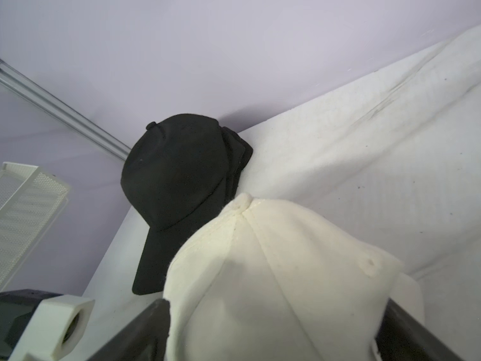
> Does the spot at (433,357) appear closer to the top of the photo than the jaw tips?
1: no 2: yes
1
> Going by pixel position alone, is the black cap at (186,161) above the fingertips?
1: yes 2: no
1
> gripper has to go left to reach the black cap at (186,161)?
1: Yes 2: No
1
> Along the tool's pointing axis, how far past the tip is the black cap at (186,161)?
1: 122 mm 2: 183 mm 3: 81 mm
2
